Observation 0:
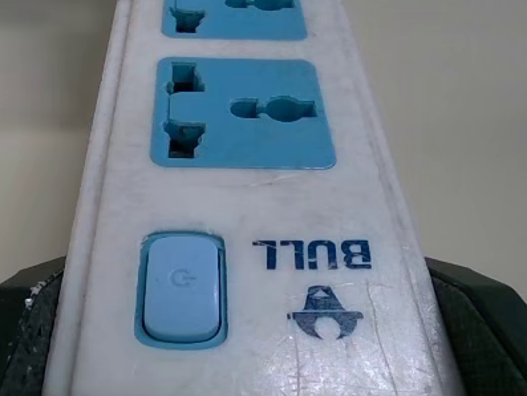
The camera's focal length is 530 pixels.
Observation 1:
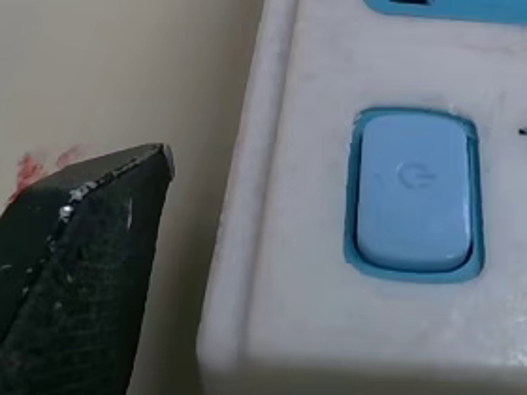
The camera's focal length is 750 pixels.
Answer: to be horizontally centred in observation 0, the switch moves right.
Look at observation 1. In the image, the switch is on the right.
